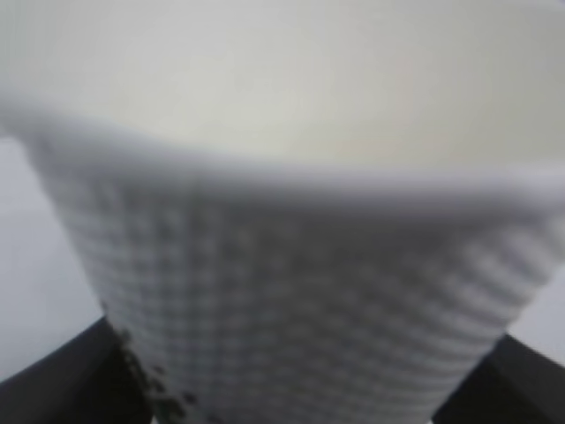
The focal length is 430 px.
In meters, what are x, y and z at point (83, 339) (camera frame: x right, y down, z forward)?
(-0.039, 0.027, 0.085)

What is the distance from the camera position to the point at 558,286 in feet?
0.593

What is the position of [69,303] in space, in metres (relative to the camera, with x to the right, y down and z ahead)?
(-0.076, 0.038, 0.156)

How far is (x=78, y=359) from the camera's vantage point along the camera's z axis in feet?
0.253

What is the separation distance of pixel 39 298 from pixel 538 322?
0.184 metres

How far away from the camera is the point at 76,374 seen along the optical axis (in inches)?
2.87

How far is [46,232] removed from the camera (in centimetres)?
18.4

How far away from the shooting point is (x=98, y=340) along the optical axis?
0.276ft

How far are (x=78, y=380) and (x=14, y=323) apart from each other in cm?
9.6

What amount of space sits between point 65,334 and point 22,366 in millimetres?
15

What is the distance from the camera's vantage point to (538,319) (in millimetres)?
166

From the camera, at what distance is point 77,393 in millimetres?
69

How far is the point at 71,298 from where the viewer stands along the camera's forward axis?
6.21 inches

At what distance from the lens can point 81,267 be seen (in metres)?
0.161

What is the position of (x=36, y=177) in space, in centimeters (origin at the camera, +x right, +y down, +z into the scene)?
(-11.9, -1.0, 21.2)
